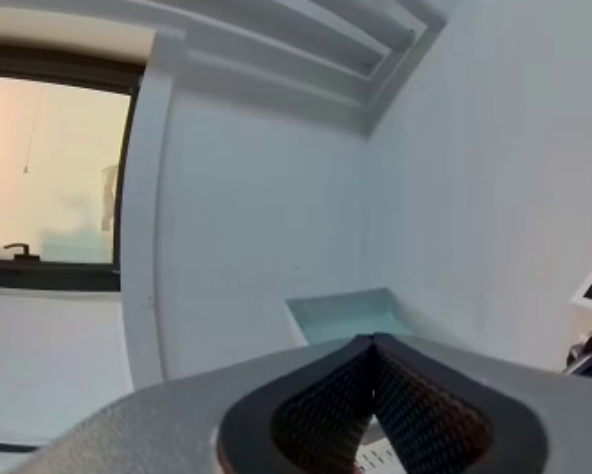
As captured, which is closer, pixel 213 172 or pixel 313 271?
pixel 213 172

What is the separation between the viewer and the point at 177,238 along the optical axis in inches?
39.23

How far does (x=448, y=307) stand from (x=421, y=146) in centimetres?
67.8

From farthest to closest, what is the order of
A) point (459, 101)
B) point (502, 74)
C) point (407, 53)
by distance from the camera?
point (407, 53) → point (459, 101) → point (502, 74)

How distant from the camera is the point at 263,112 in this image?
43.59 inches

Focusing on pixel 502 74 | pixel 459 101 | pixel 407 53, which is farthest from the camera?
pixel 407 53

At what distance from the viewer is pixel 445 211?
36.32 inches

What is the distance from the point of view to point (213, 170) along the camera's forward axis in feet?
3.405

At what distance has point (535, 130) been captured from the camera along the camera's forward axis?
0.583m

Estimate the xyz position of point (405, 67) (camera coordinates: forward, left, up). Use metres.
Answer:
(1.087, -0.494, 0.828)

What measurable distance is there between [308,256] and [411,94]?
0.884 m

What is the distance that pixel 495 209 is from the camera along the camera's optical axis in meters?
0.734

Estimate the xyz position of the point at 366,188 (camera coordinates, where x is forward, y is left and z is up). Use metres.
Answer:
(1.343, -0.352, 0.248)

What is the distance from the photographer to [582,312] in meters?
0.112

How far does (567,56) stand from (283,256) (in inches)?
50.48

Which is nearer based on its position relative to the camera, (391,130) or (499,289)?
(499,289)

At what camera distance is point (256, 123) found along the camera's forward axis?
1097 mm

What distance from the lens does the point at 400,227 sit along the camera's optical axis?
3.744 feet

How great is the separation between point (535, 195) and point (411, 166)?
0.554 m

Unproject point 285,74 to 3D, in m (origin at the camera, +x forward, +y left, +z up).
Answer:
(1.137, 0.082, 0.729)

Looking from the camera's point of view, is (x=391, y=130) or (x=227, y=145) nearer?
(x=227, y=145)

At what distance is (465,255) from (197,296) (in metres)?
0.988

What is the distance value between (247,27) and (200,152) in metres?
0.608
